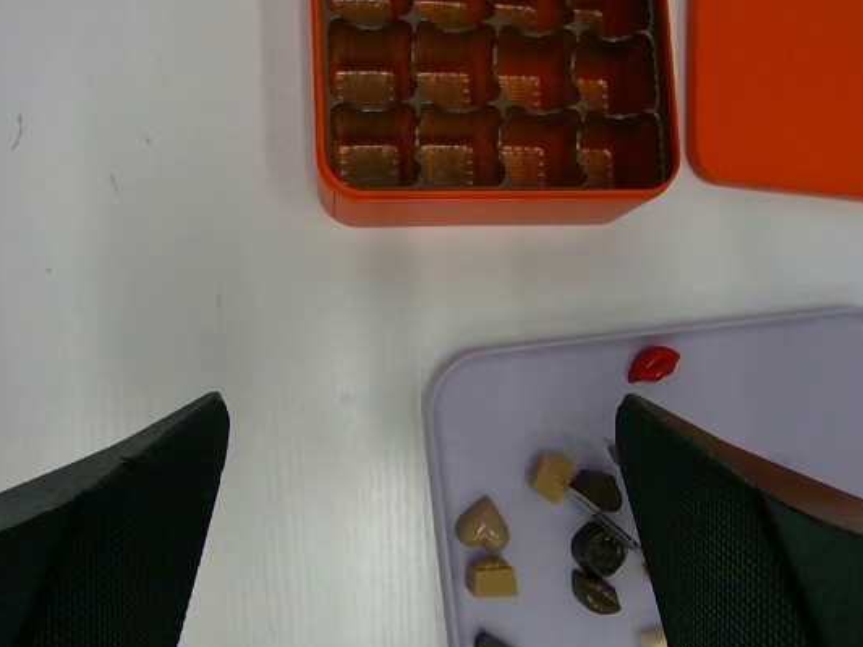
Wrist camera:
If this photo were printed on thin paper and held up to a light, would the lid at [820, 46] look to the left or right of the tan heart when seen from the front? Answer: right
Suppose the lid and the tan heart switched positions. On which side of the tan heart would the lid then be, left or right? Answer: left
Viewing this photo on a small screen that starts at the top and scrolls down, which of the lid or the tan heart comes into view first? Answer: the lid
